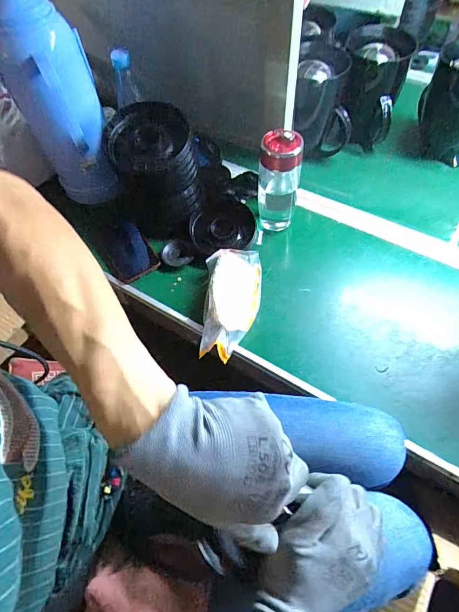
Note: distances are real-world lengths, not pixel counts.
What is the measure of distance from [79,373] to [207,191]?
647 millimetres

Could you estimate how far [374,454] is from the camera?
0.41 metres

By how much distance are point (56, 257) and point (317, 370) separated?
0.42 m

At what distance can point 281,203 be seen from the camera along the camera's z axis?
697 millimetres

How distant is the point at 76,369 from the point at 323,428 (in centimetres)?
29.5

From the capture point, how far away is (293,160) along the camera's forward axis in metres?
0.59

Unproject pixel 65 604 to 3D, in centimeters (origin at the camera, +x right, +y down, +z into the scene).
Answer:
(-15.2, 27.7, 34.4)

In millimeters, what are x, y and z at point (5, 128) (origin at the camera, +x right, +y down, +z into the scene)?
(-417, -330, 690)

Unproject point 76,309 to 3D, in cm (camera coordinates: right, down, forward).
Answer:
(-10.2, 0.2, 24.7)

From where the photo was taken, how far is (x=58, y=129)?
2.178ft

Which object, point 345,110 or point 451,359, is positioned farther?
point 345,110

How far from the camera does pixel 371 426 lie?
0.42m

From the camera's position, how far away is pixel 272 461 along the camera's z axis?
0.24 metres

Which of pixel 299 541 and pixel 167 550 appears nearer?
pixel 299 541

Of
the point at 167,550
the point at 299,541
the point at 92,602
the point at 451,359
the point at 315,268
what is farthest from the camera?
the point at 315,268

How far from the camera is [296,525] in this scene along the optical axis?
0.30 meters

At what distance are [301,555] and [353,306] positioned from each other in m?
0.42

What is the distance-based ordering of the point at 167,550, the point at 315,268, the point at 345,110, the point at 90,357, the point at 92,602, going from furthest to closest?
1. the point at 345,110
2. the point at 315,268
3. the point at 167,550
4. the point at 92,602
5. the point at 90,357

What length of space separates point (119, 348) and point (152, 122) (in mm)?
558

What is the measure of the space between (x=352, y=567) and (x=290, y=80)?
62.9 centimetres

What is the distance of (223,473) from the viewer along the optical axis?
233 mm

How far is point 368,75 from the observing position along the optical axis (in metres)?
0.75
